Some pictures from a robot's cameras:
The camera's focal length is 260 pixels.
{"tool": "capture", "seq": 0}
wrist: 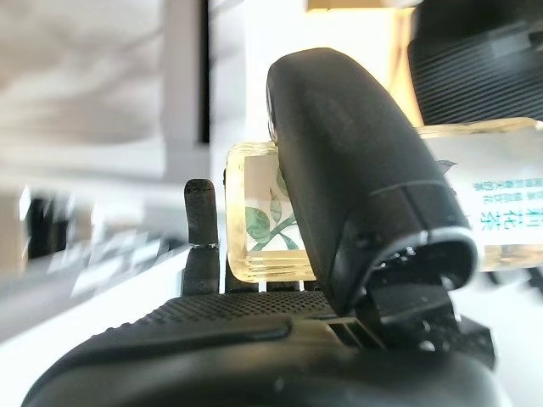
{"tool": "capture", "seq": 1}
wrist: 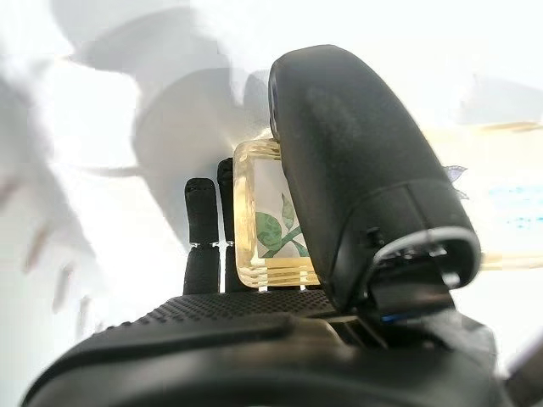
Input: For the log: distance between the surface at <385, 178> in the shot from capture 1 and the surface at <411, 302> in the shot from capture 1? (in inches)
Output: About 0.9 inches apart.
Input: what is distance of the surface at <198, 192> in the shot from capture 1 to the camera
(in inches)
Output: Roughly 5.0 inches from the viewpoint.
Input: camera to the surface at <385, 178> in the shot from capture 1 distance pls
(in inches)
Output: The depth is 2.0 inches.
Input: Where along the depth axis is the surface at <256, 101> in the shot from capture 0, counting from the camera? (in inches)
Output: About 10.6 inches from the camera.
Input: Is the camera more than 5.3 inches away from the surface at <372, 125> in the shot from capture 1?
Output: Nope.
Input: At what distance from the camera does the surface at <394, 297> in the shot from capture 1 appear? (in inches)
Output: Around 1.9 inches.
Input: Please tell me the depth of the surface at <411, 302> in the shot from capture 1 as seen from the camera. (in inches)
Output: Maybe 1.9 inches.
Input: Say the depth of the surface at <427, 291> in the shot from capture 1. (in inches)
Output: It's about 1.9 inches away.
